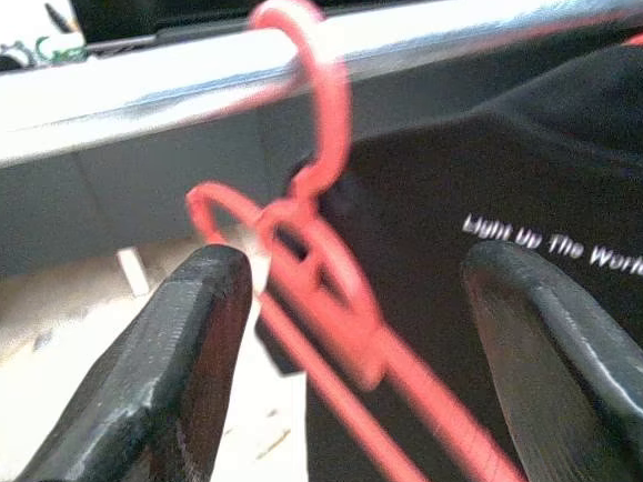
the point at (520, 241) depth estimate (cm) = 24
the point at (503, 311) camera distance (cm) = 8
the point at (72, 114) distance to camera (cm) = 13
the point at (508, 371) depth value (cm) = 8
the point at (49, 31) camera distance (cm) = 108
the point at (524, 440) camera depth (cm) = 8
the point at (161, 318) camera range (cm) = 7
